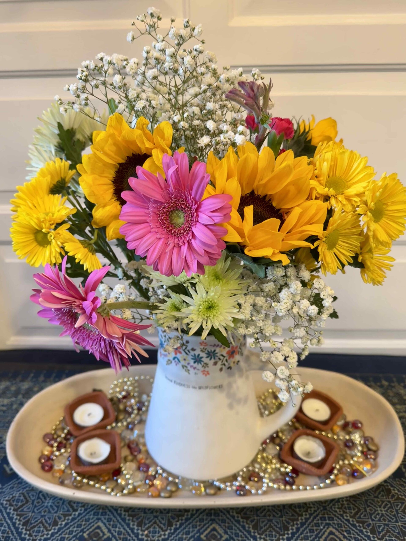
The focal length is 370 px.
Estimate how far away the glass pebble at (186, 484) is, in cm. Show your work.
Endpoints: (178, 481), (192, 485)
Physical span ≈ 2.4 cm
Span in the image = √((192 - 178)² + (485 - 481)²) = 15 px
Depth = focal length · physical span / span in the image = 370 · 2.4 / 15 = 59.2 cm
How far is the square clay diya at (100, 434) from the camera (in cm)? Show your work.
Endpoints: (70, 453), (121, 453)
Physical span ≈ 8.4 cm
Span in the image = 121 - 70 = 51 px
Depth = focal length · physical span / span in the image = 370 · 8.4 / 51 = 60.9 cm
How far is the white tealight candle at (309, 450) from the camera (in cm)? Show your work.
Endpoints: (293, 449), (325, 449)
Physical span ≈ 5.6 cm
Span in the image = 325 - 293 = 32 px
Depth = focal length · physical span / span in the image = 370 · 5.6 / 32 = 64.8 cm
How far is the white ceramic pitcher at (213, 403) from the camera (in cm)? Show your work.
Endpoints: (149, 402), (300, 401)
Physical span ≈ 22.4 cm
Span in the image = √((300 - 149)² + (402 - 401)²) = 151 px
Depth = focal length · physical span / span in the image = 370 · 22.4 / 151 = 54.9 cm
